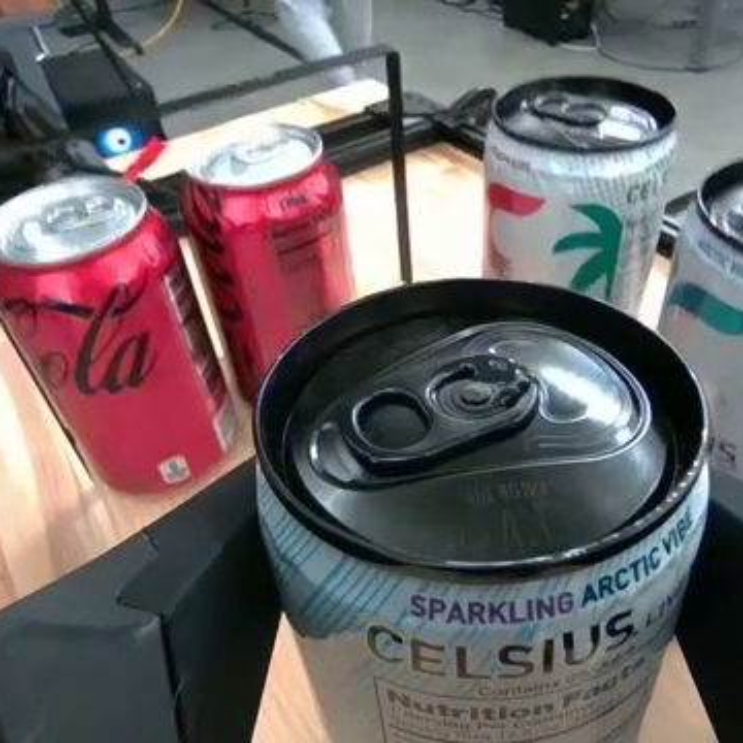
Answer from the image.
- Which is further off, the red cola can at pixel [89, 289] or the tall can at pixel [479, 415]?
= red cola can
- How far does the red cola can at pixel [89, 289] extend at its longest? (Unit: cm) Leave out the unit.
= 12.6
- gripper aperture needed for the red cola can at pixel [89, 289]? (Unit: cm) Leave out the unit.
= 5.9
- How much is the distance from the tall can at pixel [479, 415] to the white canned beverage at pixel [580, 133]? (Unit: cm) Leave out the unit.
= 13.8
